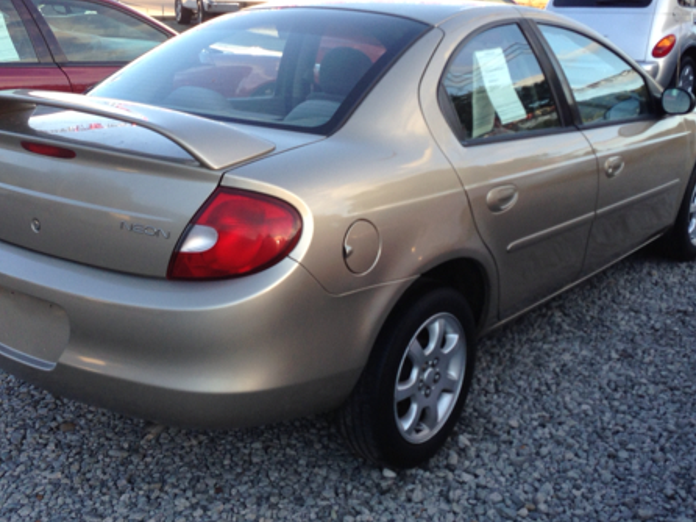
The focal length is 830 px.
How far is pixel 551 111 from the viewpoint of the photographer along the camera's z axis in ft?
11.2

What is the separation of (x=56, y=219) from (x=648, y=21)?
786 centimetres

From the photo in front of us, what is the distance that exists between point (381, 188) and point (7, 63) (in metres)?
3.24

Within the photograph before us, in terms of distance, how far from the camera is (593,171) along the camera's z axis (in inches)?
139

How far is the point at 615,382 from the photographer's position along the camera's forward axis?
357cm

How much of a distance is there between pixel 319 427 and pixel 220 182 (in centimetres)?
130

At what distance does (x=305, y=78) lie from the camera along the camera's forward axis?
2993 mm

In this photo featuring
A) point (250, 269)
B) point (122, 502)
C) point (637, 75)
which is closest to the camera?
point (250, 269)

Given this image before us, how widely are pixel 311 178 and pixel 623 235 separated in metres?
2.15

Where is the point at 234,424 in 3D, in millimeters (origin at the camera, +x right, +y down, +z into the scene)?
(-325, 468, 2405)

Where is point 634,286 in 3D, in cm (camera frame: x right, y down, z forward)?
(161, 14, 461)

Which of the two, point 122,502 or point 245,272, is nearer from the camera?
point 245,272

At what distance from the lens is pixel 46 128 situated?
8.54ft

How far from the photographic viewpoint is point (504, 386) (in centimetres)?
354

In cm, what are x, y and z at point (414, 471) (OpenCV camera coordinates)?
(23, 74, 294)

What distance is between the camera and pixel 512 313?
333 centimetres

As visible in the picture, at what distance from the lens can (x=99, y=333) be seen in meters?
2.39

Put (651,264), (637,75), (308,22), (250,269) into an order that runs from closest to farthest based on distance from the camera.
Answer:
(250,269), (308,22), (637,75), (651,264)

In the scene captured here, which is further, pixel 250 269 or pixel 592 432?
pixel 592 432

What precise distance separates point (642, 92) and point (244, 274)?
271cm

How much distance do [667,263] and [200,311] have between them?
356 centimetres

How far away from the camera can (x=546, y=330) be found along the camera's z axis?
4060mm

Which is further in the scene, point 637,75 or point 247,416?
point 637,75
